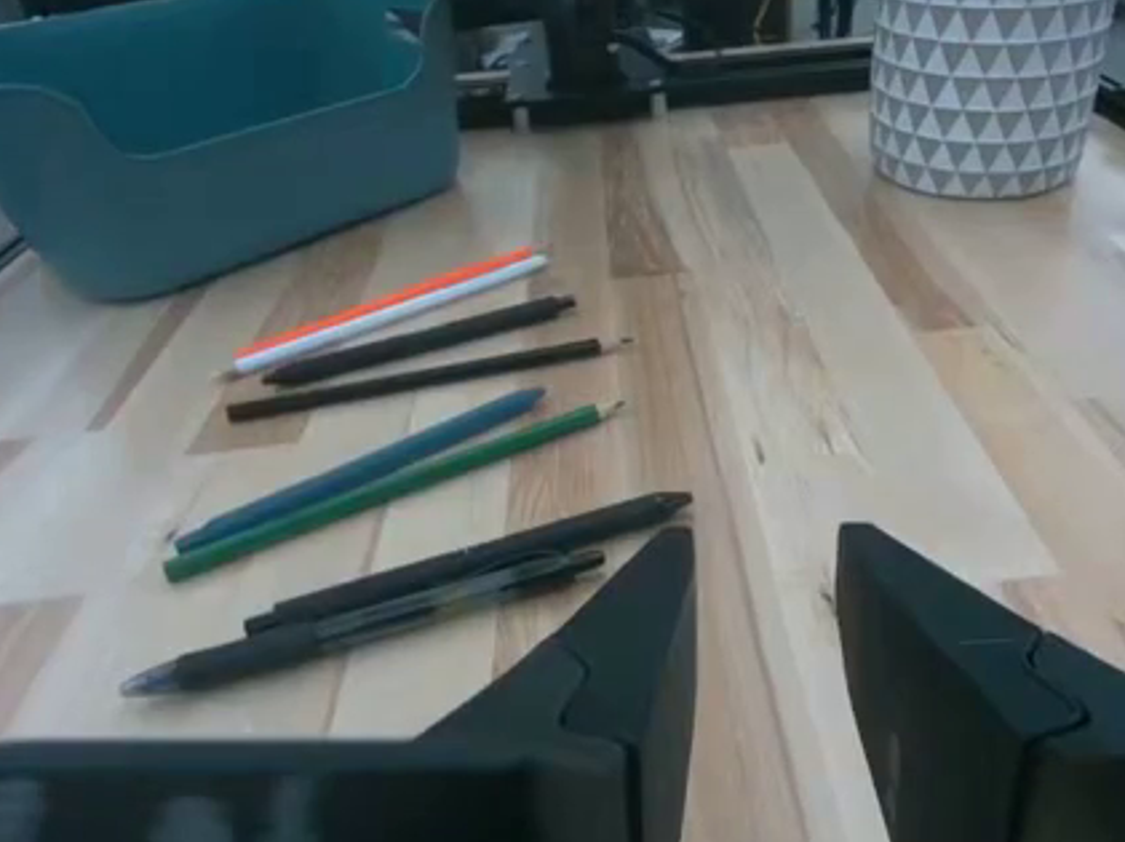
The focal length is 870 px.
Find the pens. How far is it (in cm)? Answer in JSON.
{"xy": [404, 586], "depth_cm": 27.0}
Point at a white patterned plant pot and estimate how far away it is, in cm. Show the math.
Location: (990, 68)
Endpoints: (872, 69), (1096, 69)
Apparent size = 1096 - 872 = 224 px
Physical size: about 12.3 cm
Distance = focal length * physical size / apparent size = 870 * 12.3 / 224 = 47.8 cm
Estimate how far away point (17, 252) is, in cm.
54.6
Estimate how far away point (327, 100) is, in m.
0.654
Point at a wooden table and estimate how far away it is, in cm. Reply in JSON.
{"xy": [1110, 455], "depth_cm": 31.7}
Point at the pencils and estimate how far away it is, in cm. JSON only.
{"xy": [388, 314], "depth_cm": 42.9}
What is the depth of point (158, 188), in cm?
43.8
